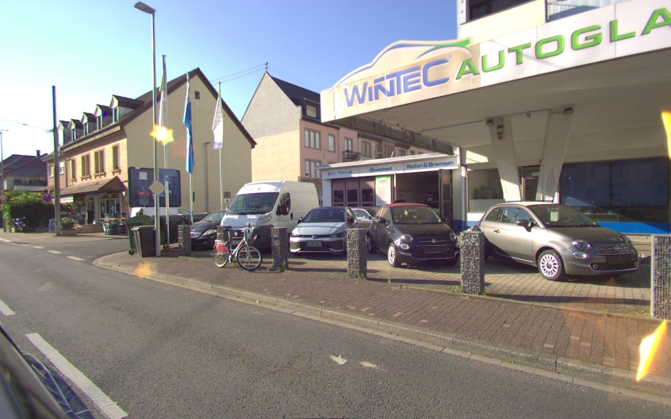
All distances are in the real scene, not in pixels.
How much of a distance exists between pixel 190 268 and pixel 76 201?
30.3 metres

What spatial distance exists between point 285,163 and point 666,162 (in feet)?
108

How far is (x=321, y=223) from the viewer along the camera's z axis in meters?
10.6

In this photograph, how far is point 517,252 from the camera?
758 centimetres

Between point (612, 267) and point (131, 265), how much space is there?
11578 mm

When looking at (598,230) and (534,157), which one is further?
(534,157)

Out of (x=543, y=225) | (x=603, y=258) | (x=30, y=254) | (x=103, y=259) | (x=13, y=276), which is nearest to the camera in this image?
(x=603, y=258)

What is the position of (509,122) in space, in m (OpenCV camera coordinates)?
(5.26, -2.45, 10.22)

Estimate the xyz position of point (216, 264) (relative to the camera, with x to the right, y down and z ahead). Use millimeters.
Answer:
(-3030, 1466, 9323)

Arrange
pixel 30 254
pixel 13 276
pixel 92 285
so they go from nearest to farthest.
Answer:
pixel 92 285 < pixel 13 276 < pixel 30 254

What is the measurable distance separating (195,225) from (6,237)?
22.1 m

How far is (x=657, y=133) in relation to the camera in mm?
11988

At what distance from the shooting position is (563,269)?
20.9 feet

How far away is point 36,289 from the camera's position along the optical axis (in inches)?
288

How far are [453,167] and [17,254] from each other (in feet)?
65.2

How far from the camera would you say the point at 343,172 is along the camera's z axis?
21933 millimetres

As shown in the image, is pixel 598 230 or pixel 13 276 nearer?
pixel 598 230

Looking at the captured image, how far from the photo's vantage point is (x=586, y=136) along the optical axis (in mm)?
13182

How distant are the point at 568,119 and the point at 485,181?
32.6 feet

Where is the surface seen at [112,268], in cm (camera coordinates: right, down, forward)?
(-654, 176, 1045)

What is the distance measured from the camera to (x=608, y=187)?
13417 mm

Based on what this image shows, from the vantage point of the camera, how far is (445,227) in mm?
8085

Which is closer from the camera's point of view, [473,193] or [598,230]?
[598,230]
